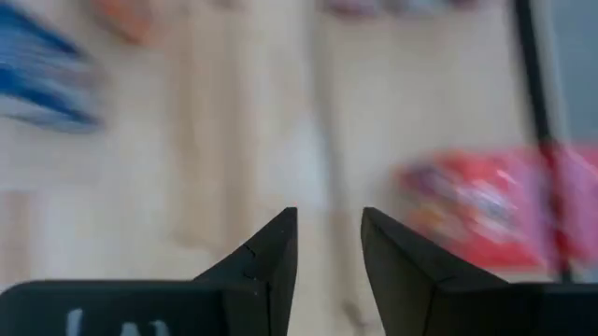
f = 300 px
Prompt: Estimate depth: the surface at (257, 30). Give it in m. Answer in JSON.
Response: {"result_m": 0.336}

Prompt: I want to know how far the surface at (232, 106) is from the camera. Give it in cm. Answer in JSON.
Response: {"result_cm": 32.5}

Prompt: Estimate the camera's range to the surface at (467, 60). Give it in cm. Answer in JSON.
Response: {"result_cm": 33.5}

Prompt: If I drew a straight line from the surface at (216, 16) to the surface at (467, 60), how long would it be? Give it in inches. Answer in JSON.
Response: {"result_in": 11.2}

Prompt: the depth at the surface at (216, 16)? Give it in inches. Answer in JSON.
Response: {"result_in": 13.2}

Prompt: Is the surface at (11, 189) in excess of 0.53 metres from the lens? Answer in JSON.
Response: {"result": false}

